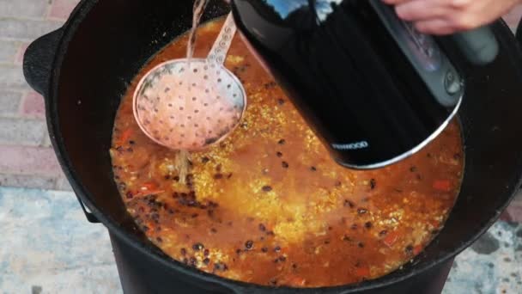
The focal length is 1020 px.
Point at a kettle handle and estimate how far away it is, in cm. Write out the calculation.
Location: (478, 45)
Edge pixels: (453, 35), (498, 53)
Apparent size = sqrt((498 - 453)**2 + (53 - 35)**2) = 48 px
Physical size ~ 5.0 cm
Depth = focal length * physical size / apparent size = 1020 * 5.0 / 48 = 106.2 cm
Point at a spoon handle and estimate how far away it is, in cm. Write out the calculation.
Location: (222, 42)
Edge pixels: (214, 63), (231, 13)
Apparent size = sqrt((231 - 214)**2 + (63 - 13)**2) = 53 px
Physical size ~ 7.2 cm
Depth = focal length * physical size / apparent size = 1020 * 7.2 / 53 = 138.6 cm
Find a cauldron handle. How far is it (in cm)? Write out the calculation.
Location: (41, 60)
Edge pixels: (33, 88), (51, 32)
Apparent size = sqrt((51 - 33)**2 + (88 - 32)**2) = 59 px
Physical size ~ 7.4 cm
Depth = focal length * physical size / apparent size = 1020 * 7.4 / 59 = 127.9 cm
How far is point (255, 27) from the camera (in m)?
1.03
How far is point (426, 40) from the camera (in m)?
1.02
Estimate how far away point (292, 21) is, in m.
1.00
